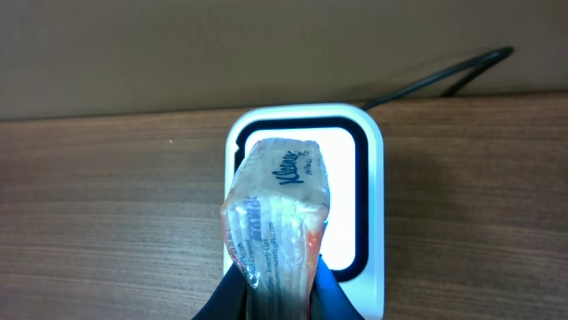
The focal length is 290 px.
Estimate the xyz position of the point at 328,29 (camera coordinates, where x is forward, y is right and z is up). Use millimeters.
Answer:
(192, 32, 87)

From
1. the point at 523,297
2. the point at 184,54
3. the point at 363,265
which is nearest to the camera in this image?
the point at 363,265

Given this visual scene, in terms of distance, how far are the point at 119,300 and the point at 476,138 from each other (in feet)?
1.05

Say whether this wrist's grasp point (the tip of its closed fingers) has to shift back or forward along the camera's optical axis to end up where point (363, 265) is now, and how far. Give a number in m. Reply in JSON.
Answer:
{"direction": "forward", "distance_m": 0.050}

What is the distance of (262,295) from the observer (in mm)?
64

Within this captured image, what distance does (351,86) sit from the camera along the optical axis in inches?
9.64

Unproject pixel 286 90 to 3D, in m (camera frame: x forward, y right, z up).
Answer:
(0.260, 0.005, 0.062)

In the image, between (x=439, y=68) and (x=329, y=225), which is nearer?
(x=329, y=225)

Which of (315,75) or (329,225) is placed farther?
(315,75)

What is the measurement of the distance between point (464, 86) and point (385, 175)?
0.309 ft

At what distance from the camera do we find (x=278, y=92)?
264 mm

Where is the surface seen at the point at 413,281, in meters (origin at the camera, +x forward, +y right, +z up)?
(0.194, 0.090, -0.083)

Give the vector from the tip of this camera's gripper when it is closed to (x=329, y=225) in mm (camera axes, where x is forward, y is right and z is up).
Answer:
(59, 26, 0)

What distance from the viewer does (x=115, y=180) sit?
0.30 metres

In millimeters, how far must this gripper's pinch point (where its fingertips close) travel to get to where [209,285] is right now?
160

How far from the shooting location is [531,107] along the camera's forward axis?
0.22 meters

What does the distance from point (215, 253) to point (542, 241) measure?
23.2 cm

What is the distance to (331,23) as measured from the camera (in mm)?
187

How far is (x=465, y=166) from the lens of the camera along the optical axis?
0.21 m

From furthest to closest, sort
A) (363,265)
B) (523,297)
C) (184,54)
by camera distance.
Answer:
(184,54) > (523,297) > (363,265)

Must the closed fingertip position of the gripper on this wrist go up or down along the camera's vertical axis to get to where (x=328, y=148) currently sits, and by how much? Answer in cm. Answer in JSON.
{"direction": "up", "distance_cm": 4.1}

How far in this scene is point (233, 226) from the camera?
70mm

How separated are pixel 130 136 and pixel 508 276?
0.35 meters

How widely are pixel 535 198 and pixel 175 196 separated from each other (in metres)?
0.28

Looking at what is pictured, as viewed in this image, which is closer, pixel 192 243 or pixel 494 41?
pixel 494 41

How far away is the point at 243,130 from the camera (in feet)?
0.56

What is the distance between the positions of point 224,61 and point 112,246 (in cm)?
19.8
